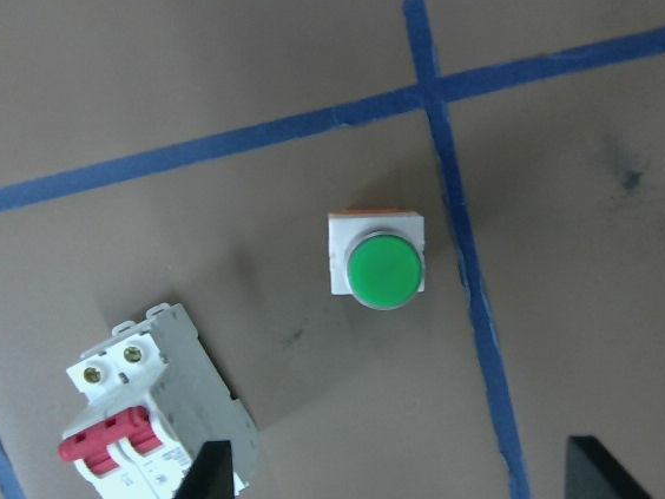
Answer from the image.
the point at (73, 457) distance from viewpoint (millimeters):
183
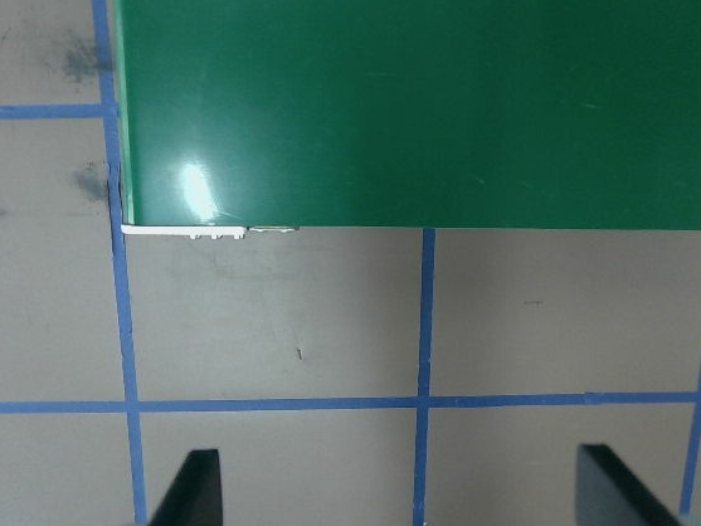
the point at (366, 380) distance from viewpoint (millimeters):
485
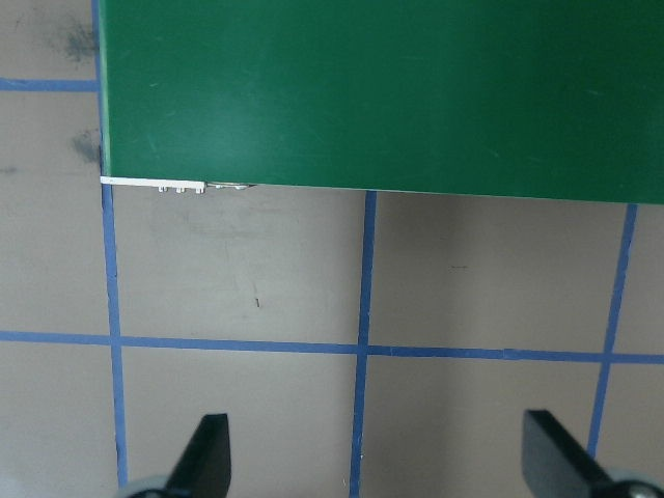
the point at (643, 306) distance from viewpoint (millimeters):
460
